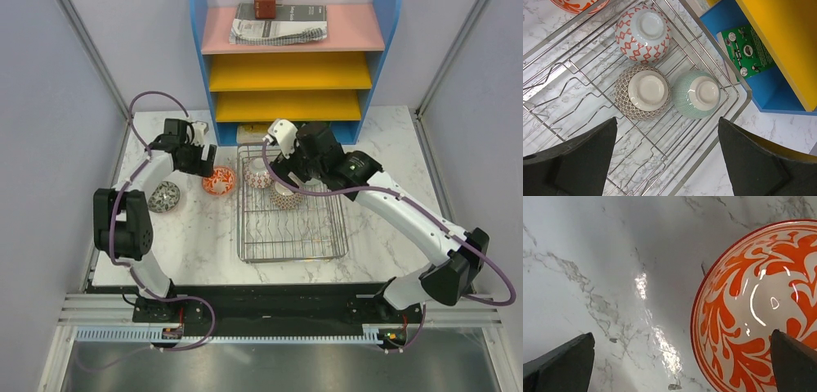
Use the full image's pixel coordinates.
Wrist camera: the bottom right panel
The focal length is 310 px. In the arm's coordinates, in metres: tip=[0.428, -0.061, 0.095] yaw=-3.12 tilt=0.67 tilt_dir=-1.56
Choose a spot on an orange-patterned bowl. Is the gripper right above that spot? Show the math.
Orange-patterned bowl: pixel (792, 314)
Spot straight below the gripper: (681, 305)
Gap right in the image ≈ 0.078 m
Gap up in the image ≈ -0.005 m
Image right, in the arm's axes = (cos(yaw), sin(yaw)) = (cos(-3.12), sin(-3.12)) = (-1.000, -0.022)
Image up, in the arm's axes = (-sin(yaw), cos(yaw)) = (0.022, -1.000)
Move = gap right × image right + gap up × image up = 0.078 × (-1.000, -0.022) + (-0.005) × (0.022, -1.000) = (-0.078, 0.003) m
New position = tip + move = (0.428, -0.061) + (-0.078, 0.003) = (0.350, -0.058) m
Length of the move = √((-0.078)² + 0.003²) = 0.078 m
Lined up (within 0.02 m)? 0.078 ≥ 0.02, so no
